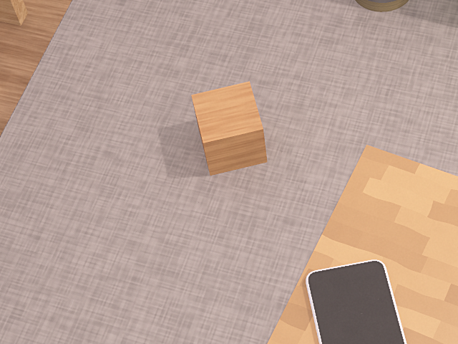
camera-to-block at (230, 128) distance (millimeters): 972
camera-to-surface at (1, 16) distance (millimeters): 2269
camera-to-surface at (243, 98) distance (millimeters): 989
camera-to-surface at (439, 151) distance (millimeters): 1005
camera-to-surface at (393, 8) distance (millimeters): 1103
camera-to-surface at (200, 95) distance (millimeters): 996
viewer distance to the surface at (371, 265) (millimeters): 935
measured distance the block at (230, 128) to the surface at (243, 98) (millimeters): 37
